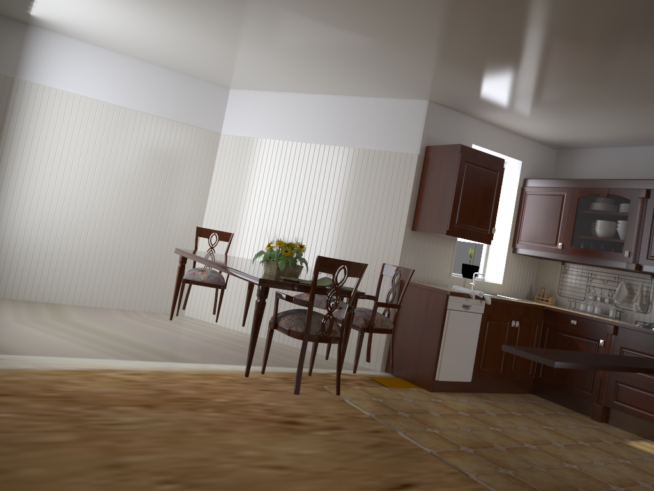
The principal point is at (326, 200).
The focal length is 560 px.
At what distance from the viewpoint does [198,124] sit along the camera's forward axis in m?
5.93

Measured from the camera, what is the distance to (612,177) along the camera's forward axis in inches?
217

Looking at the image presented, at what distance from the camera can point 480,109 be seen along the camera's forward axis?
16.7ft

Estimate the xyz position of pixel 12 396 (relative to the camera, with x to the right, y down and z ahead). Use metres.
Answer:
(-1.54, 0.96, 2.77)

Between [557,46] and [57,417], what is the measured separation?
134 inches

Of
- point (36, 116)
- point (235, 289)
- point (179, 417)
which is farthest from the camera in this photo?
point (235, 289)

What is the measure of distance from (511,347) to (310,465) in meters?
1.30

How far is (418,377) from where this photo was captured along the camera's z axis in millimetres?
4616

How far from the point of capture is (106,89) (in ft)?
17.8

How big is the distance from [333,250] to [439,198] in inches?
44.1

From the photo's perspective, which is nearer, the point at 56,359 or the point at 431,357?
the point at 56,359

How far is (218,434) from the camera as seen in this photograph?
278 centimetres

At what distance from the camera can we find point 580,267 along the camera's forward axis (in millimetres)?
5599

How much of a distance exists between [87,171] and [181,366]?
2.41 meters

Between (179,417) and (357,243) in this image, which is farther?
(357,243)

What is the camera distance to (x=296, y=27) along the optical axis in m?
3.94

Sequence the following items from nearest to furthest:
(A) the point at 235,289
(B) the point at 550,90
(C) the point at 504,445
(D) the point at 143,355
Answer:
(C) the point at 504,445 → (D) the point at 143,355 → (B) the point at 550,90 → (A) the point at 235,289

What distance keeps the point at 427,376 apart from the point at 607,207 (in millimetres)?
2199

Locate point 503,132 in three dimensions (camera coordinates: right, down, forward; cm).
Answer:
(177, -68, 566)

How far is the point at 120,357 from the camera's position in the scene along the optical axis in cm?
385

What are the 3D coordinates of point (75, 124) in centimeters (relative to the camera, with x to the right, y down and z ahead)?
(-236, -71, 530)

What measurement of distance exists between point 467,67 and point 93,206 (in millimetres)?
3656
